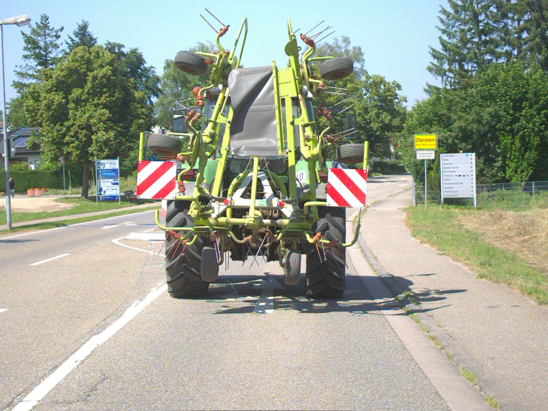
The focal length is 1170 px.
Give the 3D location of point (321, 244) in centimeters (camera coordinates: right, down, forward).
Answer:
(53, 43, 1304)

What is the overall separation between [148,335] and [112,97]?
202 ft

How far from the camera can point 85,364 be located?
32.3 feet

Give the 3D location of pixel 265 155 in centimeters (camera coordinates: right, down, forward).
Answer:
(-9, -53, 1240)

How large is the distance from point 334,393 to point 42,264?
13.3 metres

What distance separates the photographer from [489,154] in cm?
5425

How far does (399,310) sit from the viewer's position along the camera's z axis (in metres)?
14.4

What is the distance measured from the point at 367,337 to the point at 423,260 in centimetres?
988

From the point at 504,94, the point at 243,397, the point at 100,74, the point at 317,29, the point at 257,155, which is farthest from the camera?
the point at 100,74

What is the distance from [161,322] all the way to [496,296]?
4.63 metres

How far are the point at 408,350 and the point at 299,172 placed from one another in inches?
119

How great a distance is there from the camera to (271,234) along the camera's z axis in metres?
14.8

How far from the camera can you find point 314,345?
11128 millimetres

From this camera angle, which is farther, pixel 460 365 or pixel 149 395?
pixel 460 365

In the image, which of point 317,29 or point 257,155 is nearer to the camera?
point 257,155

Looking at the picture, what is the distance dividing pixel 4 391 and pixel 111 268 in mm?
11772

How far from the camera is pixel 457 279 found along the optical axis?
1751 cm

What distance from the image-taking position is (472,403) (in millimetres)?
8292

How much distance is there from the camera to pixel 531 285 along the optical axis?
1614 centimetres

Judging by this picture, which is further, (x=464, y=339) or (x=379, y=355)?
(x=464, y=339)

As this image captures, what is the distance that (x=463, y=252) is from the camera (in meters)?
22.3

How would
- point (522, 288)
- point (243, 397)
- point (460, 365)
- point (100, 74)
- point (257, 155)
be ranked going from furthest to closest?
point (100, 74) > point (522, 288) > point (257, 155) > point (460, 365) > point (243, 397)

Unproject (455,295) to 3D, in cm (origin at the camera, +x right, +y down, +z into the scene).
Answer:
(237, 116, 1535)
